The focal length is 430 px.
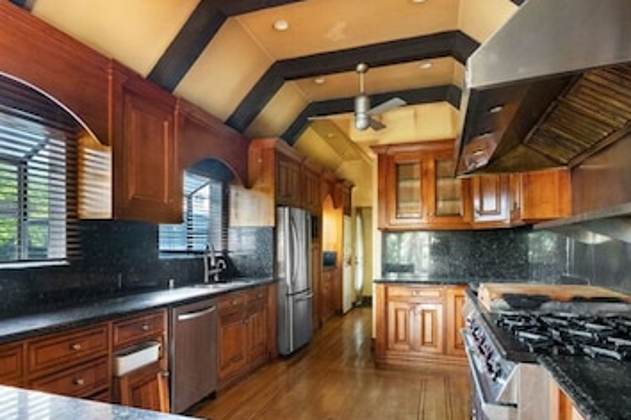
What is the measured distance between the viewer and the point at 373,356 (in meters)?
4.74

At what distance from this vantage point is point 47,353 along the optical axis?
6.05ft

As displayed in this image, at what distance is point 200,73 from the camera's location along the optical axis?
3.67 m

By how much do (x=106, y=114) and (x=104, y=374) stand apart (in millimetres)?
1559

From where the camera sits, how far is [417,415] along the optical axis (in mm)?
3136

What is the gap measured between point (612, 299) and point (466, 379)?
80.7 inches

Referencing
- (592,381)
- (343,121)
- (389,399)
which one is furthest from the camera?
(343,121)

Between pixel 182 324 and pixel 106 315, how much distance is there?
76 cm

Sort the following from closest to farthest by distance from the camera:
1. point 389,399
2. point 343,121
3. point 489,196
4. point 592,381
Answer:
point 592,381
point 389,399
point 489,196
point 343,121

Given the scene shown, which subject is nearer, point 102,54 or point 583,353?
point 583,353

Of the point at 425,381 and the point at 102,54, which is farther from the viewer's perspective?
the point at 425,381

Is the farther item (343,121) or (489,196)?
(343,121)

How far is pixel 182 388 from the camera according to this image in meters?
2.87

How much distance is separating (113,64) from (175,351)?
191cm

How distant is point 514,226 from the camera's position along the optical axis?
14.7 ft

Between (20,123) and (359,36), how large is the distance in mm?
2674

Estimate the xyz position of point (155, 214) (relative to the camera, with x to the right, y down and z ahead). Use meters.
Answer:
(-1.16, 0.04, 3.01)

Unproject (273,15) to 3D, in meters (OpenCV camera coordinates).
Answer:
(-0.35, -1.52, 3.47)

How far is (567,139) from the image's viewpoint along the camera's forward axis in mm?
2736

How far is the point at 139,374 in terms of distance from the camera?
2471 mm

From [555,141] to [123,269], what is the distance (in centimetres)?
304

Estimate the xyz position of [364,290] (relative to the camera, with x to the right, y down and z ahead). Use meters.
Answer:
(1.02, 1.81, 9.32)

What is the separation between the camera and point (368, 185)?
921 centimetres
